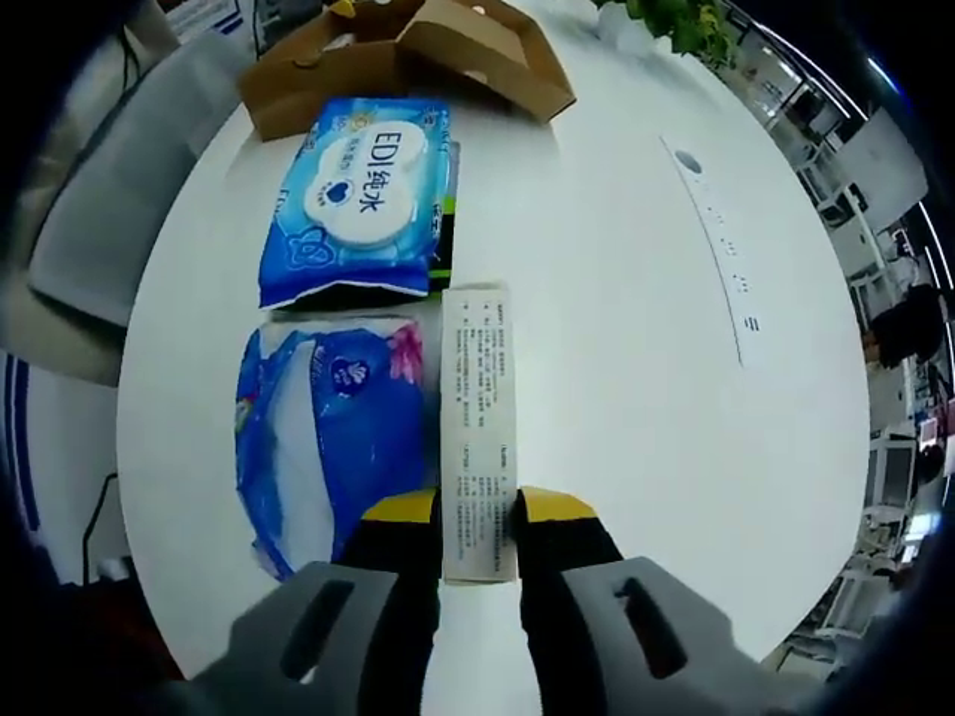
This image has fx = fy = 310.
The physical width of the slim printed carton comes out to 2.7 cm.
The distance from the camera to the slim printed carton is 11.2 cm.
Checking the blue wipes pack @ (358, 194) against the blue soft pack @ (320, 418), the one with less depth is the blue soft pack.
